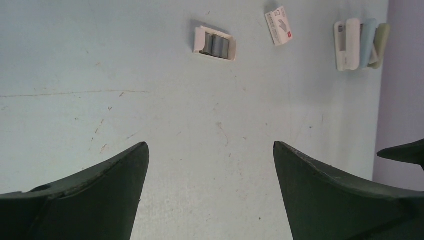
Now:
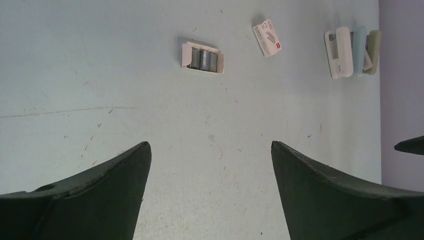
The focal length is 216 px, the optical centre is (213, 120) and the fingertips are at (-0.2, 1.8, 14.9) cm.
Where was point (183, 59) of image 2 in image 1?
[196, 44]
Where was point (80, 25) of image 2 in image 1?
[93, 2]
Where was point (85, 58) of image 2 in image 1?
[97, 38]
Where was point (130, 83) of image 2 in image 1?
[141, 66]
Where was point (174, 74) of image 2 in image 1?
[185, 59]
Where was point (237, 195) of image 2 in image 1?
[239, 182]
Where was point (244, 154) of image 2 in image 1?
[249, 142]
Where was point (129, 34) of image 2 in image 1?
[142, 14]
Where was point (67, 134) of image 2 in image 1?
[78, 116]
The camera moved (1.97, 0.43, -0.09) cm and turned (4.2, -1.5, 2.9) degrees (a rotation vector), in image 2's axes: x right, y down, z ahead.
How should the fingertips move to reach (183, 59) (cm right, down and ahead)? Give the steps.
Match in image 1: (196, 44)
Lens distortion: small
Without the rotation = (196, 44) rotated by (-4.2, 1.5, -2.9) degrees = (199, 62)
Parallax in x = 199 - 183 = 16 px
Pixels from centre = 199 - 213 = -14 px
Depth = (focal length * move right - pixels from centre * move ahead) / parallax = (216 * 1.97 - (-14) * (-0.09)) / 16 = (425.52 - 1.26) / 16 = 424.26 / 16 = 26.5 cm
Right of the camera = (x - centre x) * depth / focal length = (183 - 213) * 26.5 / 216 = -3.7 cm
Down from the camera = (y - centre y) * depth / focal length = (59 - 120) * 26.5 / 216 = -7.5 cm
Offset = (right, down, depth) - fingertips = (-3.7, -7.5, 26.5) - (-0.2, 1.8, 14.9) = (-3.5, -9.3, 11.6) cm
Would the fingertips close on that exact spot? no
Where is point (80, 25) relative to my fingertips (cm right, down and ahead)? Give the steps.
Match in image 1: (93, 2)
Lens distortion: small
Without the rotation = (93, 2) rotated by (-4.2, 1.5, -2.9) degrees = (99, 29)
Parallax in x = 99 - 80 = 19 px
Pixels from centre = 99 - 213 = -114 px
Depth = (focal length * move right - pixels from centre * move ahead) / parallax = (216 * 1.97 - (-114) * (-0.09)) / 19 = (425.52 - 10.26) / 19 = 415.26 / 19 = 21.9 cm
Right of the camera: about -13.6 cm
Down from the camera: about -9.8 cm
Offset = (right, down, depth) - fingertips = (-13.6, -9.8, 21.9) - (-0.2, 1.8, 14.9) = (-13.4, -11.6, 7.0) cm
Would the fingertips close on that exact spot? no
